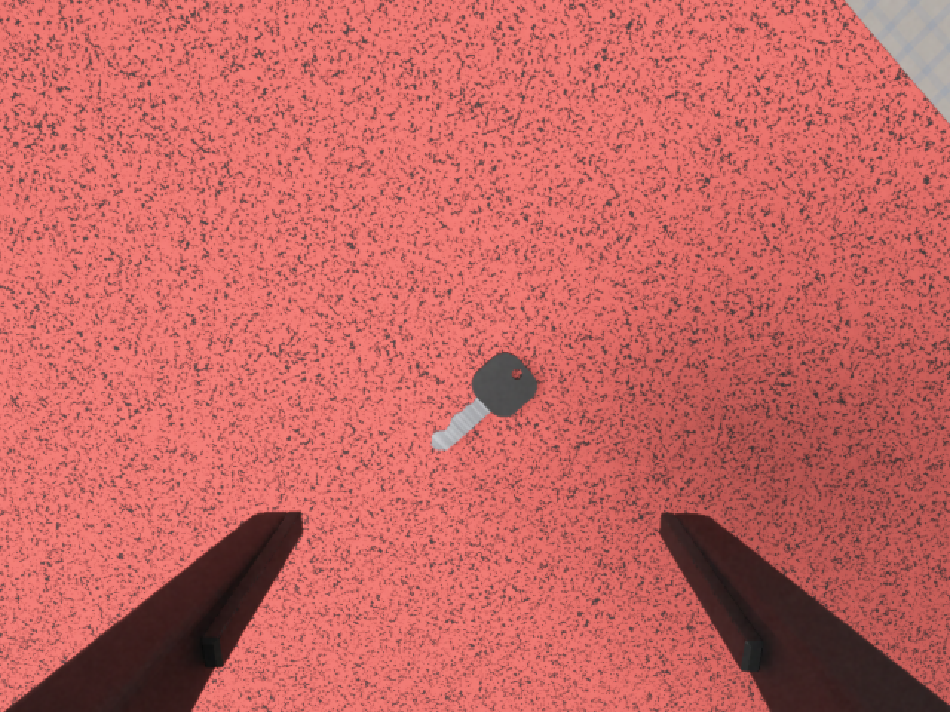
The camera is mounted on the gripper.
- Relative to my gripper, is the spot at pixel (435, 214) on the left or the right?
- Left
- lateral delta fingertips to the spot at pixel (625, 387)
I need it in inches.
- 2.1 in to the right
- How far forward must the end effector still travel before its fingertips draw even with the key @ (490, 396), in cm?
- 9.7 cm
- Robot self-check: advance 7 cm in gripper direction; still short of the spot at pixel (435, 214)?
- Yes
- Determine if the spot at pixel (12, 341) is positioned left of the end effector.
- Yes
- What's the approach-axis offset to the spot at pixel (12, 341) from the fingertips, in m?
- 0.101 m
